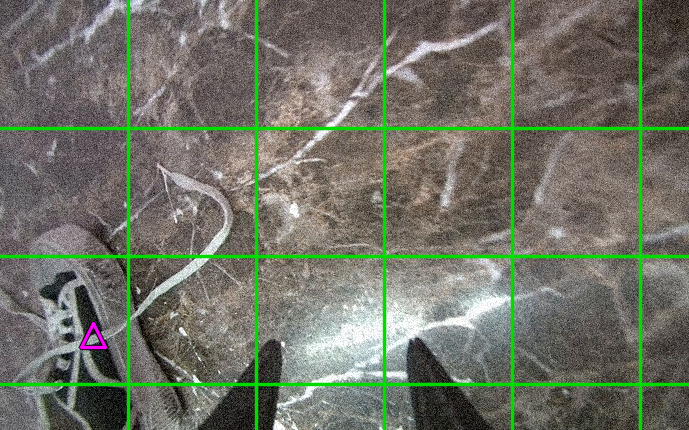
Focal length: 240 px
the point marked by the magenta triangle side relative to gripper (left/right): left
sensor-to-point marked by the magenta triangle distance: 23.0 cm
